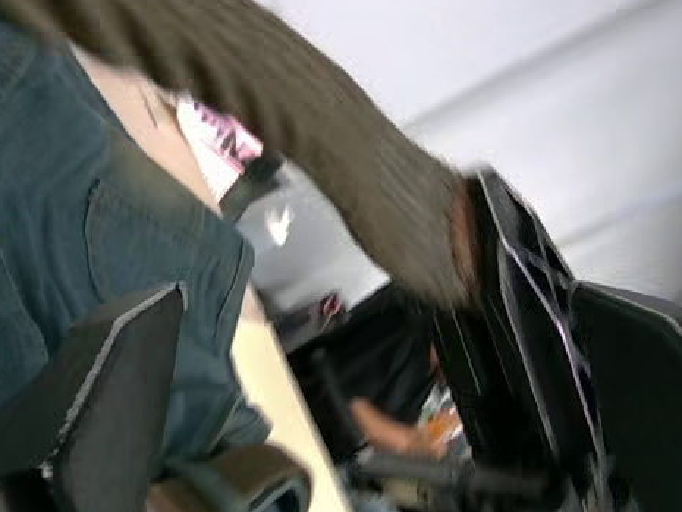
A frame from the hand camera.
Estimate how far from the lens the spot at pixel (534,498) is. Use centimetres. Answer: 12.2 centimetres
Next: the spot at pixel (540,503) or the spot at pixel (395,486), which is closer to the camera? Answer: The spot at pixel (540,503)
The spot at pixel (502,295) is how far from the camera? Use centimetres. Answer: 11.9 centimetres
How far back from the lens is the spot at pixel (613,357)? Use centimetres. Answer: 9.1 centimetres
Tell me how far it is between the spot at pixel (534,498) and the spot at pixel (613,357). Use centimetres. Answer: 4.7 centimetres
